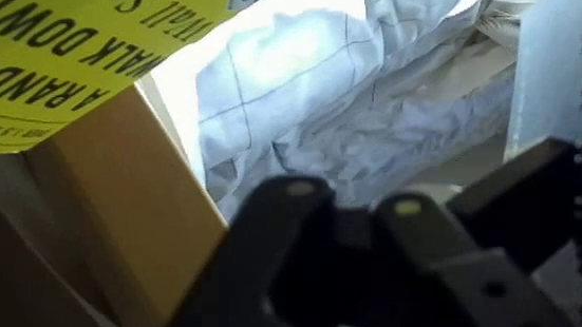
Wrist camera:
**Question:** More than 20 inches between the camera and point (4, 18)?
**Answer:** No.

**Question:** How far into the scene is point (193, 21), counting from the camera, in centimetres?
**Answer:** 30.3 centimetres.

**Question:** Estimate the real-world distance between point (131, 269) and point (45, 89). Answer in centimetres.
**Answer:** 16.5 centimetres.

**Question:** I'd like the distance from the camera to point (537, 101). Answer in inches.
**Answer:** 6.2 inches.

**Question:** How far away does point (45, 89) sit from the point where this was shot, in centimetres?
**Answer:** 29.2 centimetres.

